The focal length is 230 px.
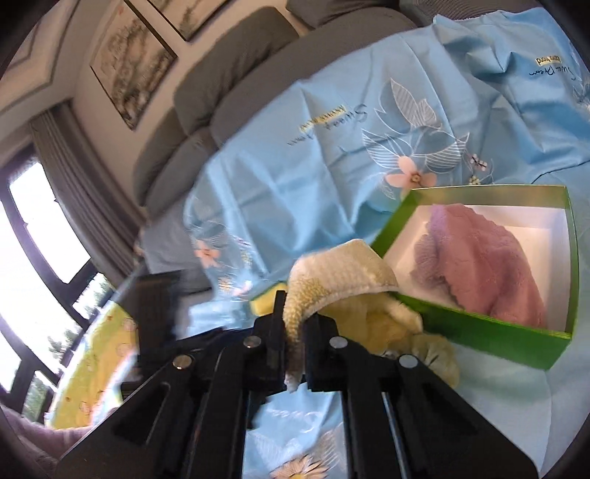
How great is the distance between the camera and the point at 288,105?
41.9 centimetres

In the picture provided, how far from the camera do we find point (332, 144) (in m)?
0.384

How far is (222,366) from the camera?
2.54 inches

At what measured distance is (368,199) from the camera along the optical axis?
37.5cm

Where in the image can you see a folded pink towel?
(490, 265)

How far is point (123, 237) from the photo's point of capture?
1.325 meters

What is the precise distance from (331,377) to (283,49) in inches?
28.44

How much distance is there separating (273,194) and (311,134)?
0.158m

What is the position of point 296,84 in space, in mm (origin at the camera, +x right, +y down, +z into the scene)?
(1, -344, 412)

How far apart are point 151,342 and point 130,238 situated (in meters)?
1.701

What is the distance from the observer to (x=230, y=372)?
0.062 metres

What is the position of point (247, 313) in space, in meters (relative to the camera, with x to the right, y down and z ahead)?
(-0.105, 0.159, 0.466)

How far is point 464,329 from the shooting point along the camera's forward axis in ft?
0.501

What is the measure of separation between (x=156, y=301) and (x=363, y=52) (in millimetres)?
489

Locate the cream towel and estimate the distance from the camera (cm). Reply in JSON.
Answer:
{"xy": [332, 276], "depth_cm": 12.5}

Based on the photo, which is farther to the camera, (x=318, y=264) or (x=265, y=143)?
(x=265, y=143)

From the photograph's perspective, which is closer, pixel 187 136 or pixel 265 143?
pixel 265 143

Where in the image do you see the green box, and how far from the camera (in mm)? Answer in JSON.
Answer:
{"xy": [479, 324], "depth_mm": 131}

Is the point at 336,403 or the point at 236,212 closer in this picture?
the point at 336,403

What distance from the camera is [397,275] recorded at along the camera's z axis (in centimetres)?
31.3

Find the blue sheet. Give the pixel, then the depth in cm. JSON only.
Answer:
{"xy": [295, 177], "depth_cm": 44.1}
